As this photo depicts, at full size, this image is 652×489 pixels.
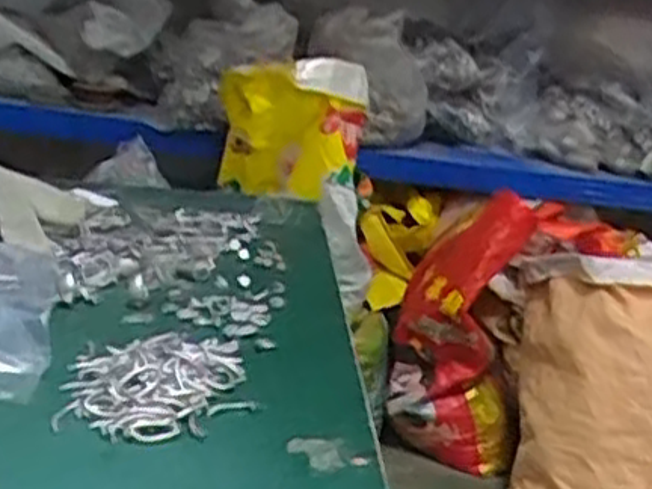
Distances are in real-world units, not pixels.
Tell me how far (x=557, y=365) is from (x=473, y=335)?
0.570 ft

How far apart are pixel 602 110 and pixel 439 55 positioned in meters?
0.40

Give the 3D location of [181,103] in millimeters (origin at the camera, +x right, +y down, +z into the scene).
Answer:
(-284, -277, 1908)

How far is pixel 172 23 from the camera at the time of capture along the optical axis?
6.152 ft

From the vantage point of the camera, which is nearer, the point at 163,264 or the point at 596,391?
the point at 163,264

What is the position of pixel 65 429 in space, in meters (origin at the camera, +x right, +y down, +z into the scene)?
(-0.144, 0.102, 0.532)

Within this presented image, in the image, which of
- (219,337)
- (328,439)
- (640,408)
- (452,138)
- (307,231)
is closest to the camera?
(328,439)

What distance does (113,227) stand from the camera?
32.94 inches

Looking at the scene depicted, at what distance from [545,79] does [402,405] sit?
804 mm

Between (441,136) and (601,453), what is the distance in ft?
2.46

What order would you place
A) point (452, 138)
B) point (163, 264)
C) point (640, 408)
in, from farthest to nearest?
point (452, 138) > point (640, 408) > point (163, 264)

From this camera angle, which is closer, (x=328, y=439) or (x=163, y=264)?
(x=328, y=439)

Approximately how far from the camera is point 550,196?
210.0 centimetres

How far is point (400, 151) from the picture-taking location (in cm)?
198.8

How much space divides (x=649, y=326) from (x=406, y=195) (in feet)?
1.93

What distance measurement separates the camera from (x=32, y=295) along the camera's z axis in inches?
26.40

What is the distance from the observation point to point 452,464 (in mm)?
1948

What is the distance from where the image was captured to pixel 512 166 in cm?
212.9

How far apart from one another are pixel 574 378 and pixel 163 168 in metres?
0.85

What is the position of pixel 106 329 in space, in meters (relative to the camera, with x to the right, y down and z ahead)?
(-0.149, 0.058, 0.654)

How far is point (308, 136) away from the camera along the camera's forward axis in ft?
5.68

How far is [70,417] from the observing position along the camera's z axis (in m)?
0.54

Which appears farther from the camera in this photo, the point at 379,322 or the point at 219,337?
the point at 379,322
